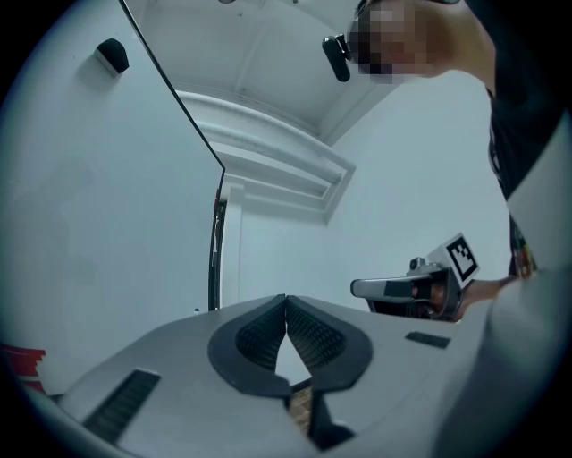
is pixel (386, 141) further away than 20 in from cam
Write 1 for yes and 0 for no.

1

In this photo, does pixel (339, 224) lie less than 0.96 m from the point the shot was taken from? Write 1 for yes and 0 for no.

0

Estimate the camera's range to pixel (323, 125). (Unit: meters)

1.782 m

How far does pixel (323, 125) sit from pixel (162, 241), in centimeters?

241.9 cm

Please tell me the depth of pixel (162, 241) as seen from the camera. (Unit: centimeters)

33.0 cm

